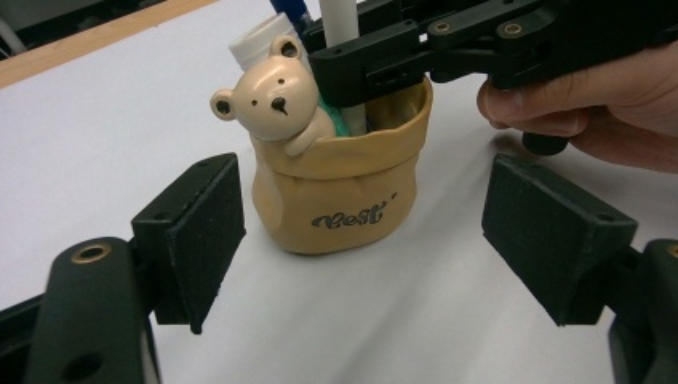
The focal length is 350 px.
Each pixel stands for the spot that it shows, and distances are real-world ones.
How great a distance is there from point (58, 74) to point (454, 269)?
1.154ft

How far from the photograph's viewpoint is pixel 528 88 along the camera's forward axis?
128 mm

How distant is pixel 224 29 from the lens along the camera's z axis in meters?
0.341

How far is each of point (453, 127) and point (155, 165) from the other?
0.203m

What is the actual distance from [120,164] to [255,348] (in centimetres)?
15.6

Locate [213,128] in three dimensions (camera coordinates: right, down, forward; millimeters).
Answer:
(-90, -46, 248)

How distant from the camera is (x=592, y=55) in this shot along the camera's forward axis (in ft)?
0.381

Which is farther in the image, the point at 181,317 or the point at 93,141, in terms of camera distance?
the point at 93,141

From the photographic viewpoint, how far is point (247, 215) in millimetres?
200

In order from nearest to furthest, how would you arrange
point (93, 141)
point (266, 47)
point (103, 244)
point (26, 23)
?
point (103, 244) → point (266, 47) → point (93, 141) → point (26, 23)

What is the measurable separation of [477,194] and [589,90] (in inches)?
3.49

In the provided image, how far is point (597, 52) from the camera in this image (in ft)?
0.379

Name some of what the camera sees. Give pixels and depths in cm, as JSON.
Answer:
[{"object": "tan bear-faced pen pot", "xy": [336, 192], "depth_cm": 14.2}]

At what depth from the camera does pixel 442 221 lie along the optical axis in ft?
0.640

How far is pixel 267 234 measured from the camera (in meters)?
0.191

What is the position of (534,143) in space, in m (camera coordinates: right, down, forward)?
(0.110, -0.028, 0.194)

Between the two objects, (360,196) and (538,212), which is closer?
(538,212)

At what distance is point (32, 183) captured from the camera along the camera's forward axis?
218 mm
